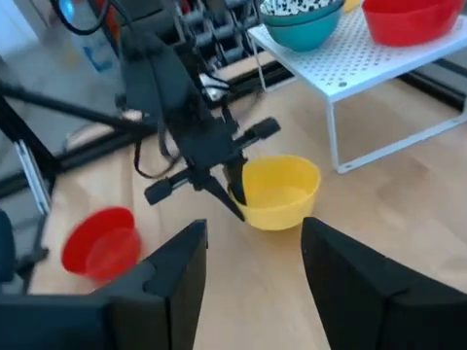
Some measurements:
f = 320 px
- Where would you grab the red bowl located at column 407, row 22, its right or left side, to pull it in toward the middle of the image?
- left
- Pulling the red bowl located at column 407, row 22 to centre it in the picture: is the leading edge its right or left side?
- left
